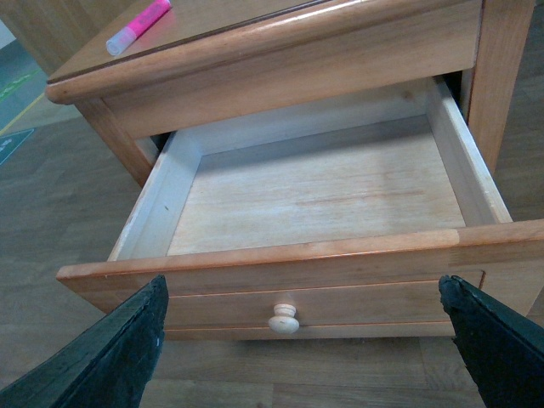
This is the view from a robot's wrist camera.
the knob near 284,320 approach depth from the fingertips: 11.2 cm
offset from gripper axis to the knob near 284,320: right by 0.1 cm / down by 14.2 cm
